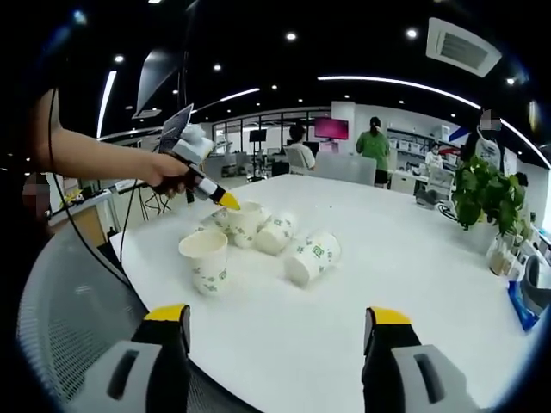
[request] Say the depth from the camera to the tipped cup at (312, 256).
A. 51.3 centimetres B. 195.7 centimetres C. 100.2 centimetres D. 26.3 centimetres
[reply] D
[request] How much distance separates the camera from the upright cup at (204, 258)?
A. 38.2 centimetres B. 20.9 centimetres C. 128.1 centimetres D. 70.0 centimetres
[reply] B
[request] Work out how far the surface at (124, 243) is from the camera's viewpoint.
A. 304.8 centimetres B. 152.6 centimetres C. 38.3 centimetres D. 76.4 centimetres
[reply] C
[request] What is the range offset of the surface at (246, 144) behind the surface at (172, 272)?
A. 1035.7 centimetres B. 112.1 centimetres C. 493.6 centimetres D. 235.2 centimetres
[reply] C
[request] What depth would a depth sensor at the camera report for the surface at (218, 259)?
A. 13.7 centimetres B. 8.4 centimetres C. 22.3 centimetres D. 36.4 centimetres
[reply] C
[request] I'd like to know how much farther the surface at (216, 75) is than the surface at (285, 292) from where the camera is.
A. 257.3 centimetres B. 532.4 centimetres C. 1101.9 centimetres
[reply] A
